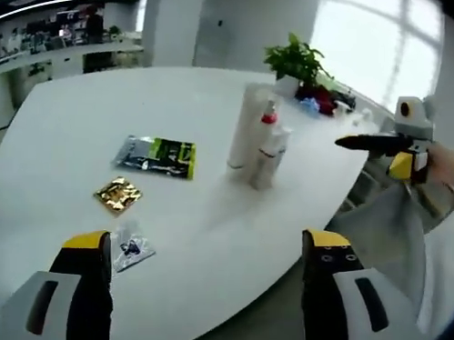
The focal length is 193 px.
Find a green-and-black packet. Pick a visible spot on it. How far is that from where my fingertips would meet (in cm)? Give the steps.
Where the fingertips would meet: pixel (196, 225), depth ≈ 12.4 cm
Green-and-black packet: pixel (157, 156), depth ≈ 39.0 cm
Ahead = object depth - fingertip depth = 39.0 - 12.4 = 26.6 cm
Right of the fingertips ≈ -8.6 cm
Down from the fingertips ≈ -4.1 cm
Straight-line distance = sqrt(ahead^2 + right^2 + down^2) = sqrt(26.6^2 + (-8.6)^2 + (-4.1)^2) = 28.3 cm
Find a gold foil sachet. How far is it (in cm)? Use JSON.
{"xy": [117, 194], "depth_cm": 29.3}
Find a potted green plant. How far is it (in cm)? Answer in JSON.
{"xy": [297, 62], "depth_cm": 90.7}
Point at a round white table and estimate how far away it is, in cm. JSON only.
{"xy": [73, 127], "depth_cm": 43.2}
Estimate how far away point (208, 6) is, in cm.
283.7
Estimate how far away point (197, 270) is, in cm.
21.2
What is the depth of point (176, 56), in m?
2.78
